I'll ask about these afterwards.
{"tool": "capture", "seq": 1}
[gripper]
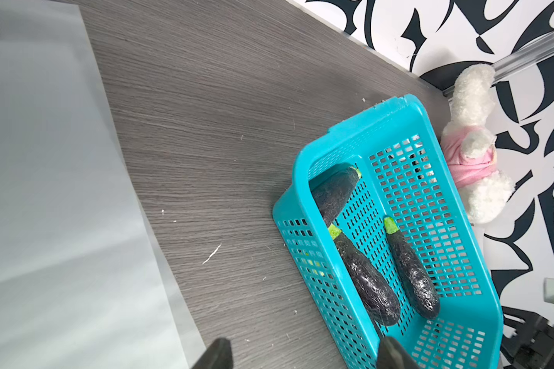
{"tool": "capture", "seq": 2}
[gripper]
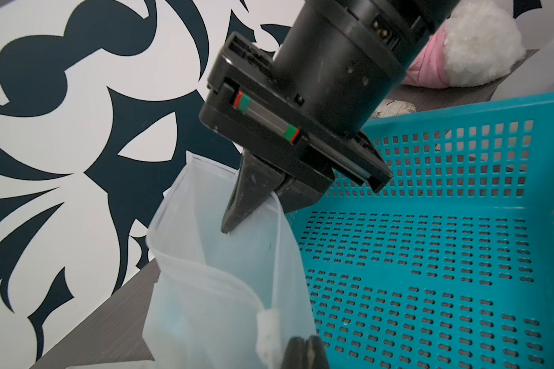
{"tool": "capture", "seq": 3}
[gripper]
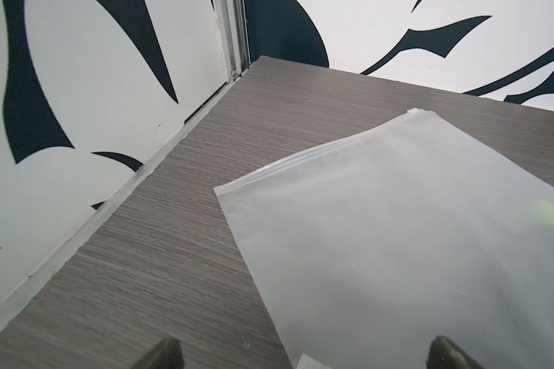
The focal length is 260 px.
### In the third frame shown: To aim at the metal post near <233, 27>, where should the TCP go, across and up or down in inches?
left by 4.0 inches; up by 5.4 inches

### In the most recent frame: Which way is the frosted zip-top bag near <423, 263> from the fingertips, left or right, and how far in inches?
right by 3.5 inches

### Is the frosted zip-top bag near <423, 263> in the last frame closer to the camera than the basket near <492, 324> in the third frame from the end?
yes

